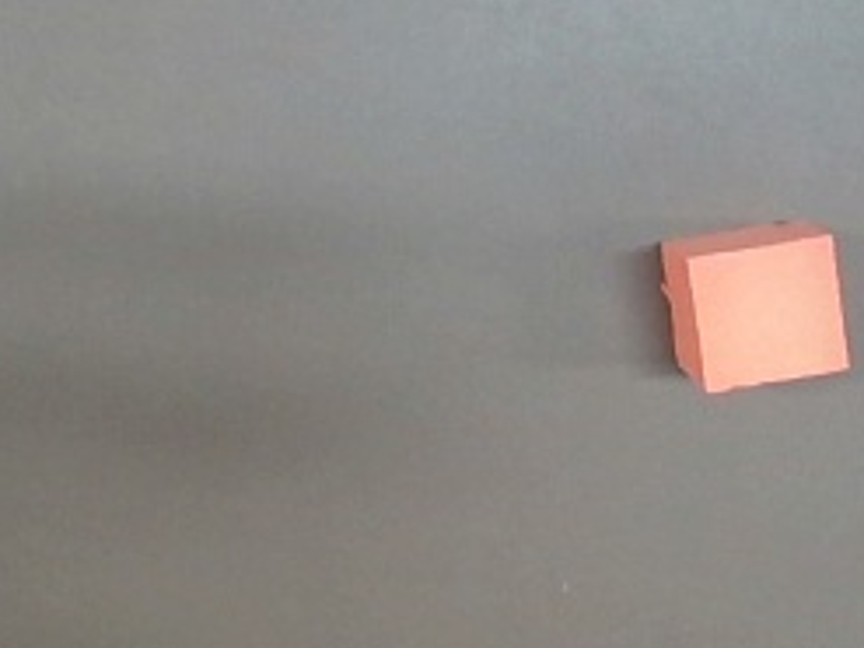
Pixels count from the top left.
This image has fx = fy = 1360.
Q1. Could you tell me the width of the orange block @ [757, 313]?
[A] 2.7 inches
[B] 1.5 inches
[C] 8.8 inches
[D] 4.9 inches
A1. [A]

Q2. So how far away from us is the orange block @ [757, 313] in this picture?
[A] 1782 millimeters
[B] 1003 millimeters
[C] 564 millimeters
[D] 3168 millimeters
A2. [C]

